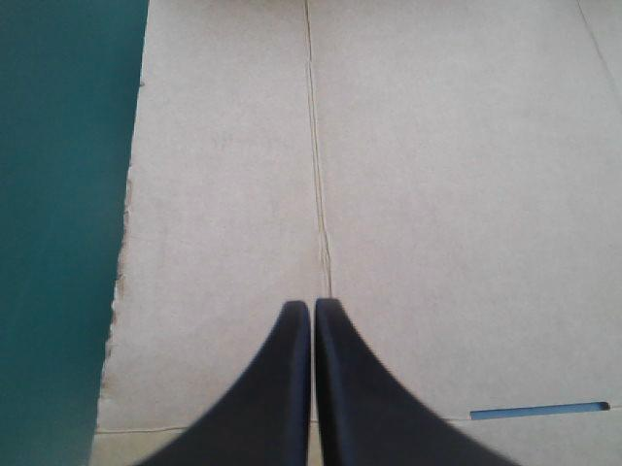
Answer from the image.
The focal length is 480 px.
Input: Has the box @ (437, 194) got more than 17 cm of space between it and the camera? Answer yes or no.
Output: yes
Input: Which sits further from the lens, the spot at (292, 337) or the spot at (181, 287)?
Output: the spot at (181, 287)
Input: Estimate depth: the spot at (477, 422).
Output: 20.7 cm
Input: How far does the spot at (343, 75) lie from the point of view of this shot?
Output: 28.6 cm
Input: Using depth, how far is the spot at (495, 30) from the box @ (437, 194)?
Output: 11.8 cm
